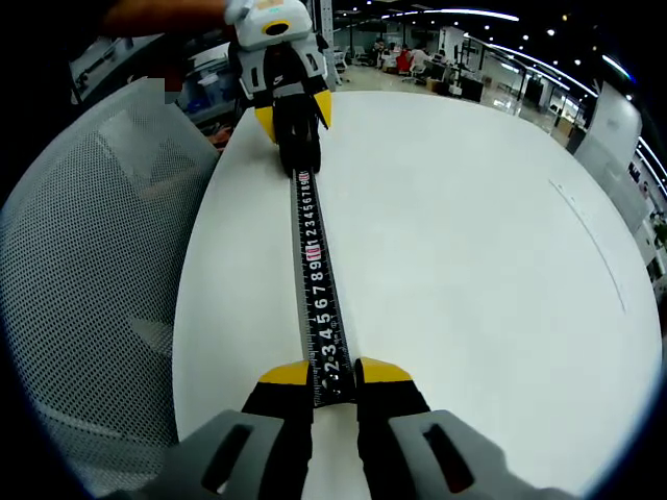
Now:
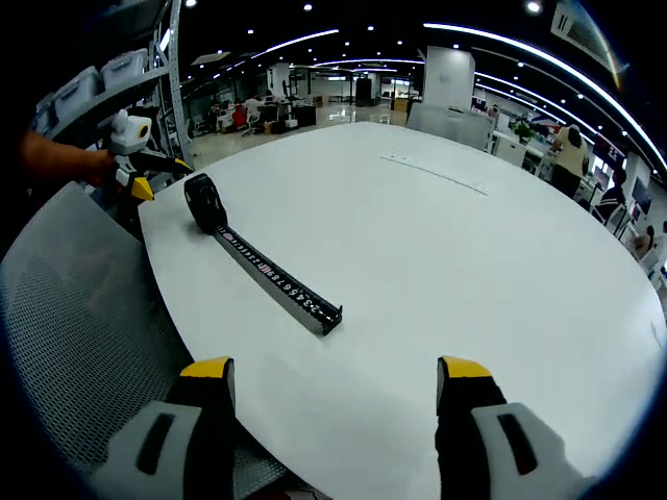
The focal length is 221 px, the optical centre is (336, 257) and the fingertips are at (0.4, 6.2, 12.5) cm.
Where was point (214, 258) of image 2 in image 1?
[277, 207]
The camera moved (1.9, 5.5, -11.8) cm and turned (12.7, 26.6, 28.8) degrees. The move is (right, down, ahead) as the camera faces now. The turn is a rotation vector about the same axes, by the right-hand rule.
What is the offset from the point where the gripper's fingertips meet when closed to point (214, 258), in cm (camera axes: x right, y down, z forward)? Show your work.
Same point in image 1: (277, 207)
Lens distortion: too large to triangulate
Depth: about 26.4 cm
Right of the camera: about -16.3 cm
Down from the camera: about 0.1 cm
Offset = (right, down, depth) - fingertips = (-16.3, 0.1, 26.4) - (0.4, 6.2, 12.5) = (-16.7, -6.1, 13.9) cm
Is that point where the fingertips would close? no
